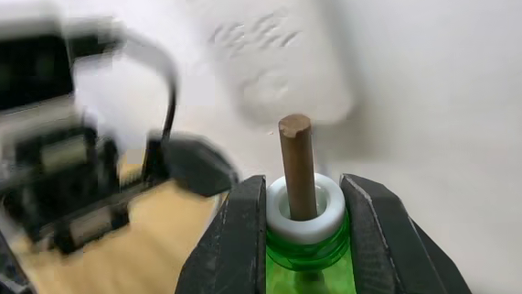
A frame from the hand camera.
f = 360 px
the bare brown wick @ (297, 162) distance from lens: 0.08 m
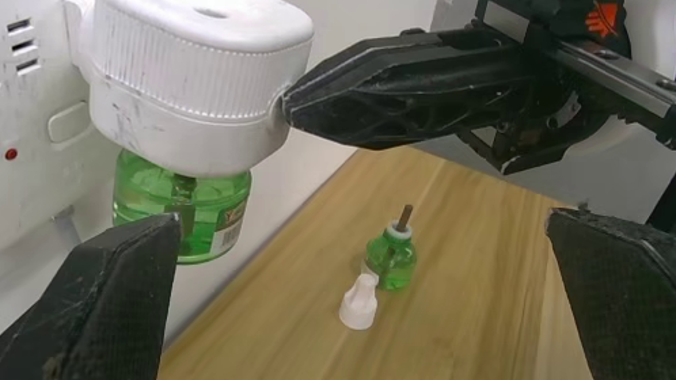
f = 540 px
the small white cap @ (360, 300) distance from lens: 0.39 m
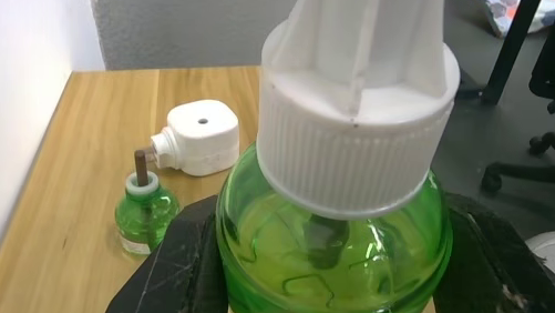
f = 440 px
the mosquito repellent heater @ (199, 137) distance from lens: 0.33 m
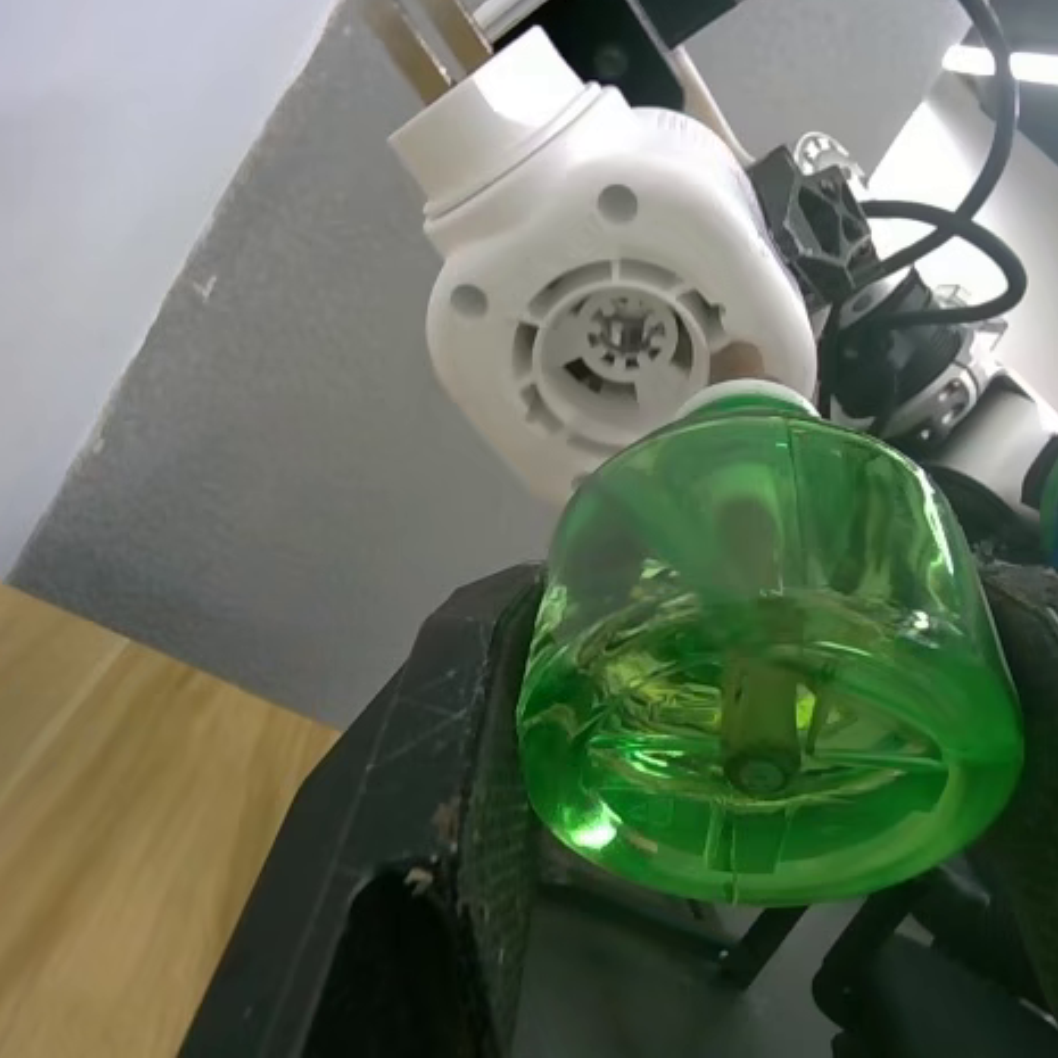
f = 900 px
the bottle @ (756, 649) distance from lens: 0.07 m
